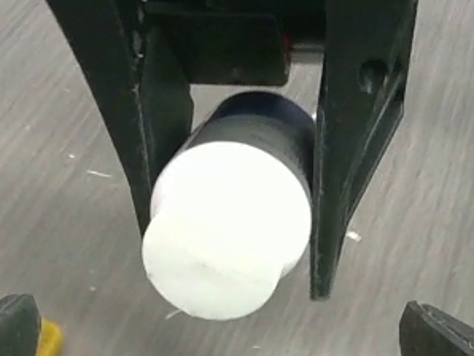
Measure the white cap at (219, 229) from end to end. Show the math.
Actual span ≈ 5.0 cm
Endpoints: (166, 298), (275, 159)
Span in pixels = √((275 − 166)² + (298 − 159)²) = 177 px
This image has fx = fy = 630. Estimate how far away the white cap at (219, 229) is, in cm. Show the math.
Distance from the camera = focal length × actual span / span in pixels = 630 × 5.0 / 177 = 17.8 cm
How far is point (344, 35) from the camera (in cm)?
15.9
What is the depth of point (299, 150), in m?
0.197
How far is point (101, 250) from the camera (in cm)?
38.2
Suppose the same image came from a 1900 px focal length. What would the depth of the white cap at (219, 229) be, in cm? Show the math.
Distance from the camera = focal length × actual span / span in pixels = 1900 × 5.0 / 177 = 53.7 cm
